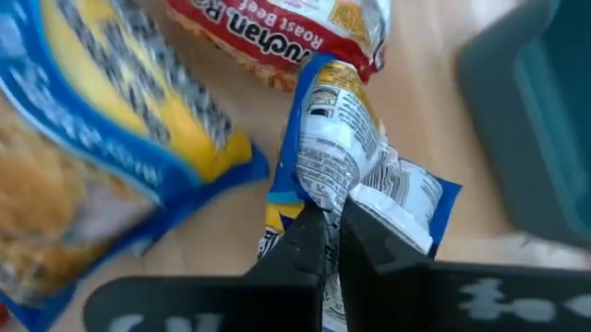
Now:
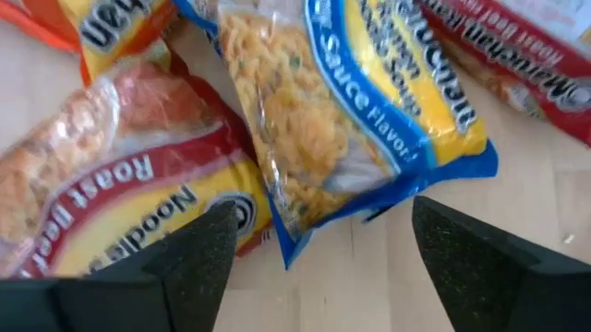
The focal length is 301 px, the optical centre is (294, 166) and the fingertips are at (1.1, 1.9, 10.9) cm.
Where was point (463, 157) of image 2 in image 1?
[231, 168]
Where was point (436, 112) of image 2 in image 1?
[189, 132]
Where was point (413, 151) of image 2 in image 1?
[169, 177]
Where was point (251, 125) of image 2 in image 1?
out of view
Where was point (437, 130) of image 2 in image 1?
[192, 149]
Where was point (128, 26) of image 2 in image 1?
out of view
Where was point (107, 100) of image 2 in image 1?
out of view
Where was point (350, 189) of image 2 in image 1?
[102, 232]
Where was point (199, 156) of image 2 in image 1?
out of view
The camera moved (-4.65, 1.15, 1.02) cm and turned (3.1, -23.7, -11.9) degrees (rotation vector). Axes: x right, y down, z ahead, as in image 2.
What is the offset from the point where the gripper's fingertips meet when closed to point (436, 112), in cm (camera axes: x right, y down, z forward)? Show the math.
Match in image 1: (189, 132)
Lens distortion: small
Corrected for the turn = (189, 132) rotated by (-3.1, 23.7, 11.9) degrees = (324, 143)
Shift in x = 324 - 436 = -112 px
Pixels from centre = 324 - 294 = 30 px
Depth = (focal length * move right - pixels from centre * move ahead) / shift = (301 * (-4.65) - 30 * 1.02) / (-112) = (-1399.65 - 30.6) / (-112) = -1430.25 / (-112) = 12.8 cm
Right of the camera = (x - centre x) * depth / focal length = (436 - 294) * 12.8 / 301 = 6.0 cm
Down from the camera = (y - centre y) * depth / focal length = (112 - 166) * 12.8 / 301 = -2.3 cm
From the fingertips = (right, down, depth) - fingertips = (6.0, -2.3, 12.8) - (1.1, 1.9, 10.9) = (4.9, -4.2, 1.9) cm
Between the fingers? no
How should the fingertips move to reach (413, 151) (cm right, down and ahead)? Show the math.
Match in image 1: (169, 177)
Lens distortion: small
Corrected for the turn = (169, 177) rotated by (-3.1, 23.7, 11.9) degrees = (298, 180)
Shift in x = 298 - 413 = -115 px
Pixels from centre = 298 - 294 = 4 px
Depth = (focal length * move right - pixels from centre * move ahead) / shift = (301 * (-4.65) - 4 * 1.02) / (-115) = (-1399.65 - 4.08) / (-115) = -1403.73 / (-115) = 12.2 cm
Right of the camera = (x - centre x) * depth / focal length = (413 - 294) * 12.2 / 301 = 4.8 cm
Down from the camera = (y - centre y) * depth / focal length = (151 - 166) * 12.2 / 301 = -0.6 cm
From the fingertips = (right, down, depth) - fingertips = (4.8, -0.6, 12.2) - (1.1, 1.9, 10.9) = (3.7, -2.5, 1.3) cm
Between the fingers? no
